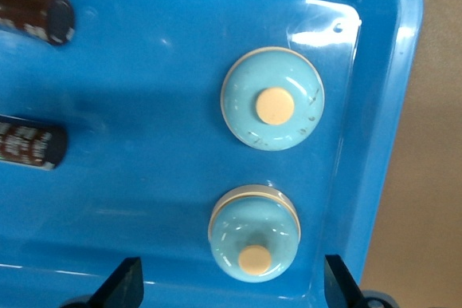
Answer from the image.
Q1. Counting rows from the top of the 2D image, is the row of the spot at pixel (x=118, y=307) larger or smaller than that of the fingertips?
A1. larger

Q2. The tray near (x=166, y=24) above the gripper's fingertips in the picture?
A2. yes

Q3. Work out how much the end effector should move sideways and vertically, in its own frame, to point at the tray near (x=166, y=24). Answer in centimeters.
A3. 4.3 cm to the left, 13.3 cm up

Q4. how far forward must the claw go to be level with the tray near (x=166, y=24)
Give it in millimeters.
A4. 44 mm

